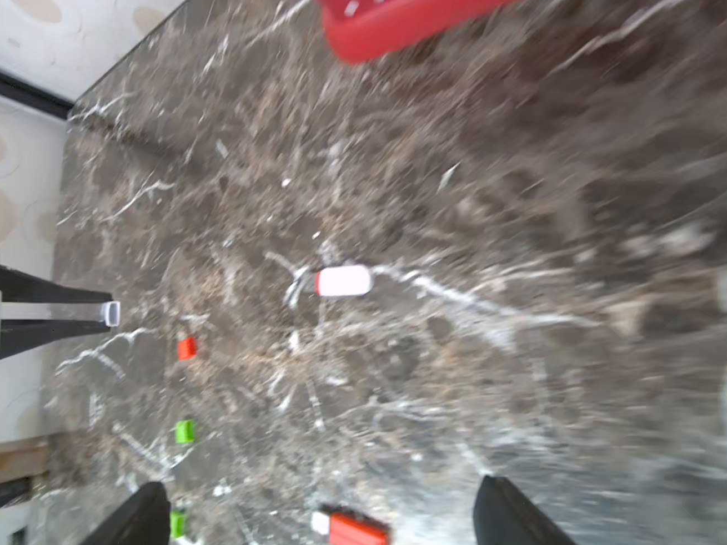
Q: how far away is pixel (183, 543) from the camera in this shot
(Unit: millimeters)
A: 322 mm.
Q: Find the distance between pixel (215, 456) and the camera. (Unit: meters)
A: 0.31 m.
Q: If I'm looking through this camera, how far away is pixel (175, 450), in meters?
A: 0.34 m.
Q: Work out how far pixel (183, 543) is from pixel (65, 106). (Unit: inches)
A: 29 in.
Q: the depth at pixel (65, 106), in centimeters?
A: 66 cm.
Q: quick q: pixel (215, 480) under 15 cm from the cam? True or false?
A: False.
